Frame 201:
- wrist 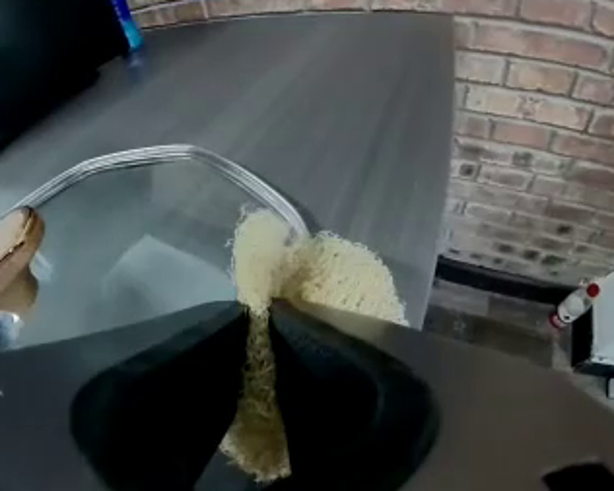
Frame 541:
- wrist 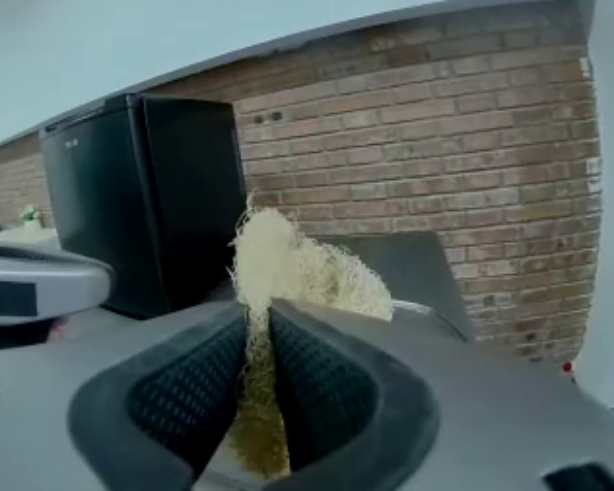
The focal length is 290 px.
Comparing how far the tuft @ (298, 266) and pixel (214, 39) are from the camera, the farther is pixel (214, 39).
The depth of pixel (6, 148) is 153.0 cm.
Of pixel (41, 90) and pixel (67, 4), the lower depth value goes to pixel (67, 4).
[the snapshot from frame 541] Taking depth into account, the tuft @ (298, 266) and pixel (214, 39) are 96.1 cm apart.
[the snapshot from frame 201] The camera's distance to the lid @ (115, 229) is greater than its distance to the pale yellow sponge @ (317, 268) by 6.5 cm.
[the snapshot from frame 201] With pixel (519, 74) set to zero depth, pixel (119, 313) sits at -23.4 cm.
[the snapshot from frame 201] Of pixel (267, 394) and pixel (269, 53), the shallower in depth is pixel (267, 394).
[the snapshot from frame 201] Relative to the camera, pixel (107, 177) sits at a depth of 22.0 cm.
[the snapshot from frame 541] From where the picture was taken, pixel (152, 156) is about 49.3 cm away.
